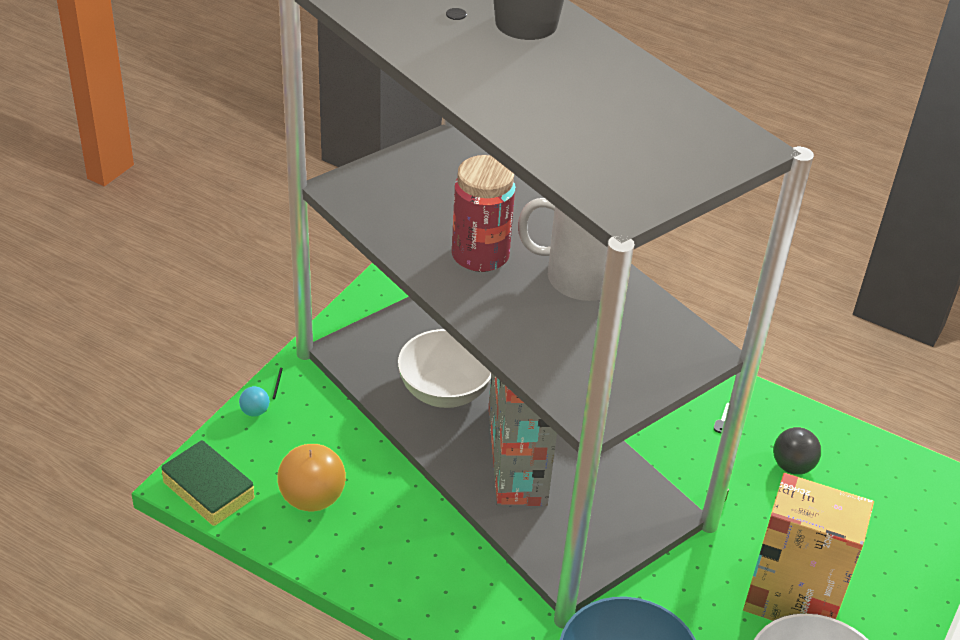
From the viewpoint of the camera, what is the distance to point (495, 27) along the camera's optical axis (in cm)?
141.9

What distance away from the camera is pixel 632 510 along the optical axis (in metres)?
1.636

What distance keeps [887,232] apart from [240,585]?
1.404 metres

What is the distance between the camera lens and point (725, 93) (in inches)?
139.06

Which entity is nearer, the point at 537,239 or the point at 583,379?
the point at 583,379

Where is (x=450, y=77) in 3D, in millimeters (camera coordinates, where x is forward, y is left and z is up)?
(1349, 28, 230)

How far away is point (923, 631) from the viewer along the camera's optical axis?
5.087 ft

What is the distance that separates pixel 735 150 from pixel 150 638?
142.1 cm

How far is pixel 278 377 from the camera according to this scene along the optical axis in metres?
1.780

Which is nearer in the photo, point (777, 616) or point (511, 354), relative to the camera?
point (511, 354)

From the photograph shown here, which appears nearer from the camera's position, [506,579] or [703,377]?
[703,377]

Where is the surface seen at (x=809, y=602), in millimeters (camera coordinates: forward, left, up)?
(1509, -349, -299)

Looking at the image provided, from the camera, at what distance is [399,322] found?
6.066 feet

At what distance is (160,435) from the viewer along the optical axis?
2607mm

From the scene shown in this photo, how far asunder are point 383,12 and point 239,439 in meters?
0.563

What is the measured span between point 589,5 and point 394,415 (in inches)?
91.65

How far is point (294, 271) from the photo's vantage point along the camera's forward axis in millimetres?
1713
